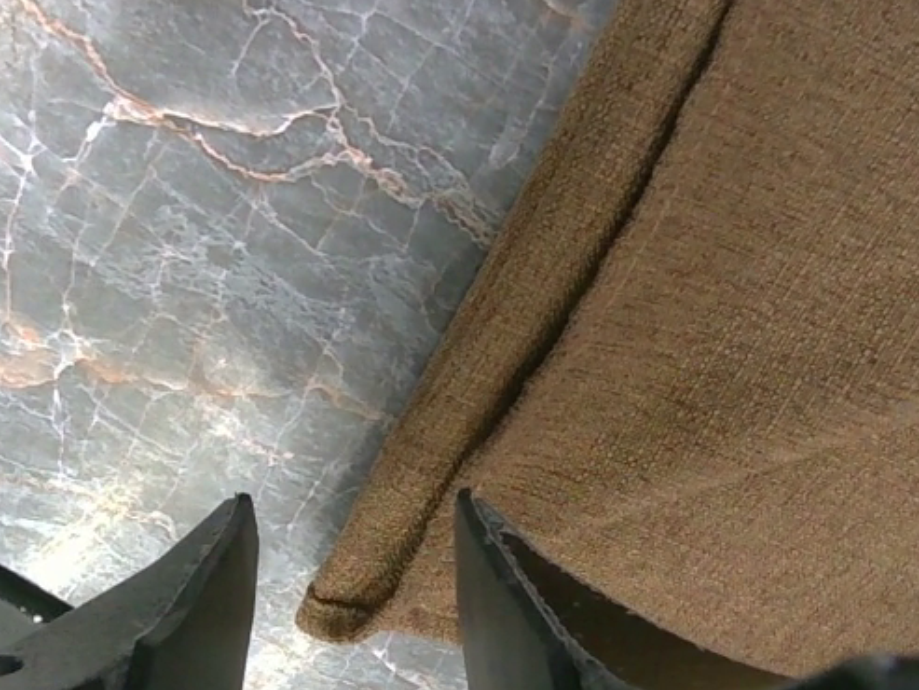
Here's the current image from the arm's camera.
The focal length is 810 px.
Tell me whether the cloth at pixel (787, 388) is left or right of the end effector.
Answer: Right
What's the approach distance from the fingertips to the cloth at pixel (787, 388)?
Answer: 29 millimeters
